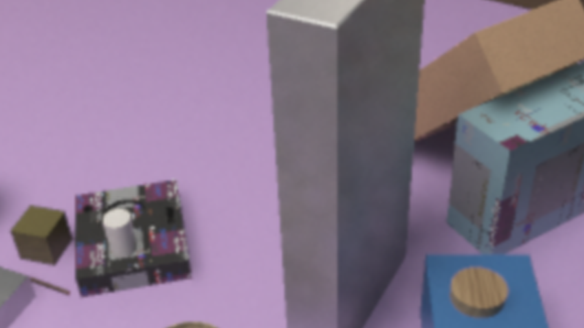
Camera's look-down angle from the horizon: 38 degrees
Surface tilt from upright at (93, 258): 90 degrees
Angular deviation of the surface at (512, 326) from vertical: 90 degrees
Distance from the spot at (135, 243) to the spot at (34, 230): 7 centimetres
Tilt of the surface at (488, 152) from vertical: 1 degree
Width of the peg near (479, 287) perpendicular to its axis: 3 centimetres
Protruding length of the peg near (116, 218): 3 centimetres
